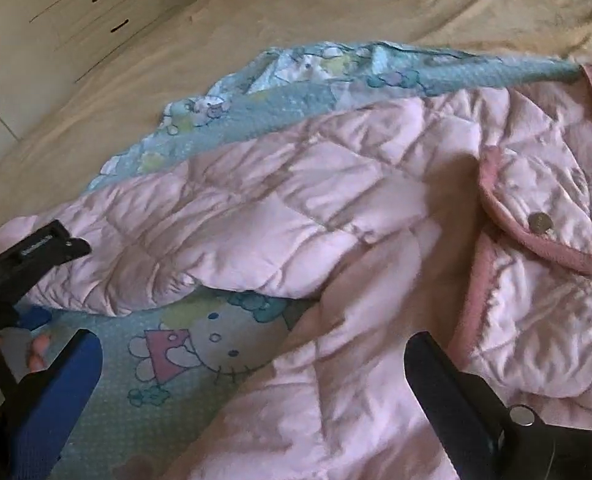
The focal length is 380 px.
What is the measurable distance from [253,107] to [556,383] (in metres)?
0.383

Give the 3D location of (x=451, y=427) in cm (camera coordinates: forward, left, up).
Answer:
(7.9, -3.9, -4.6)

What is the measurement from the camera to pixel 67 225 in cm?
33.7

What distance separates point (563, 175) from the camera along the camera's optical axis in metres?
0.190

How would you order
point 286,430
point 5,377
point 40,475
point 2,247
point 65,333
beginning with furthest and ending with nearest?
point 2,247 → point 65,333 → point 5,377 → point 286,430 → point 40,475

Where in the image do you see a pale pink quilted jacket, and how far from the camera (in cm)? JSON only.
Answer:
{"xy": [378, 258], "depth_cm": 21.3}

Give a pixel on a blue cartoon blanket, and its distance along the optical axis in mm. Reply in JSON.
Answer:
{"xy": [182, 350], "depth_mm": 248}

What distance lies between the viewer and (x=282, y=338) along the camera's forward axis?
235mm

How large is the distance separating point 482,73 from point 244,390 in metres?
0.334

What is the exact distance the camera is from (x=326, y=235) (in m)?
0.221

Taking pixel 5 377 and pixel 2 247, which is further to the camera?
pixel 2 247

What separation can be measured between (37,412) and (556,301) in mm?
210

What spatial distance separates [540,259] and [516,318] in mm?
37

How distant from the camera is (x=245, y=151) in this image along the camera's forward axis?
0.308 meters

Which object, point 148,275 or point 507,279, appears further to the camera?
point 148,275

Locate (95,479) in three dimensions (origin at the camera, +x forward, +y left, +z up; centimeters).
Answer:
(19.2, 13.1, -16.8)

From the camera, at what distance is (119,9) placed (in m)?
1.541

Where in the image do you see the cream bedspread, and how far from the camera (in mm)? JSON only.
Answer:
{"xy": [378, 1], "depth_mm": 573}

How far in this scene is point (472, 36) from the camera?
1.316 ft

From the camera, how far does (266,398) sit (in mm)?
178
